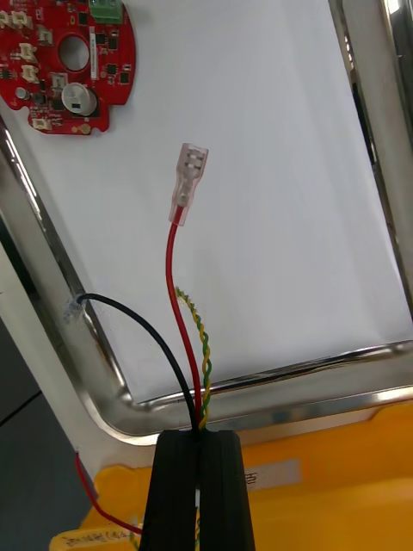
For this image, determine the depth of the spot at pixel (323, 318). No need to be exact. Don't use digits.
twenty-three centimetres

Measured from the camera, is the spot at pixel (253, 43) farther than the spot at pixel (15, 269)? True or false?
false

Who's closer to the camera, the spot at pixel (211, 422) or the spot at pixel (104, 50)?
the spot at pixel (104, 50)

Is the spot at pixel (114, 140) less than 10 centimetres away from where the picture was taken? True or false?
false

